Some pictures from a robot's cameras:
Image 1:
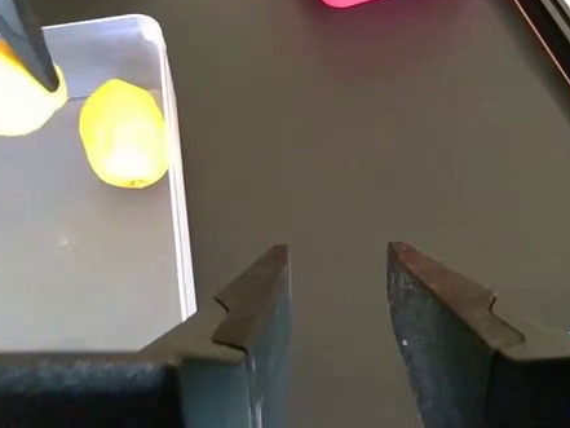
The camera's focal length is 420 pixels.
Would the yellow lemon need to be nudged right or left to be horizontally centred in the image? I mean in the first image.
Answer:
right
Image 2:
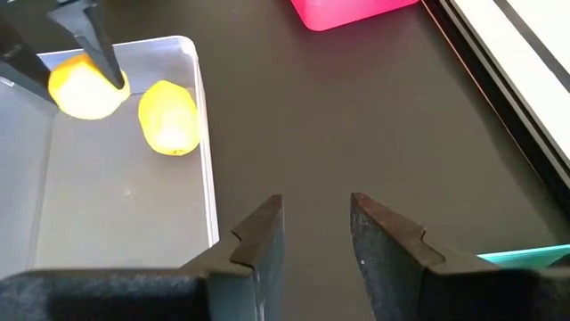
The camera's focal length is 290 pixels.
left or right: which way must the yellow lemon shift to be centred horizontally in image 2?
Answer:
right
